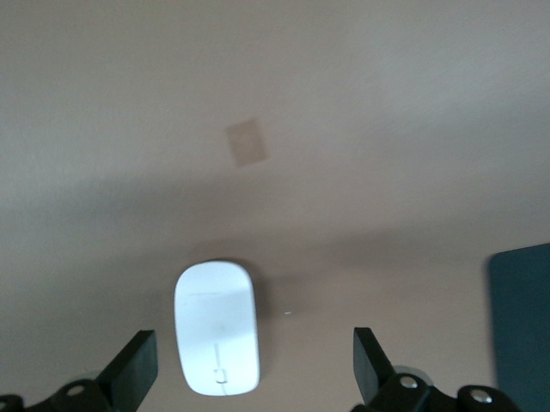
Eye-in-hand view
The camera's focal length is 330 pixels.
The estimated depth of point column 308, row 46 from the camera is 234 mm.
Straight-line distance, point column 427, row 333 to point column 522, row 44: 230 mm.
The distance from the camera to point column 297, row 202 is 254 mm.
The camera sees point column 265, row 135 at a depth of 245 mm.
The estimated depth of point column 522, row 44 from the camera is 236 mm.
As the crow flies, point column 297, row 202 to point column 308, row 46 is 111 mm.
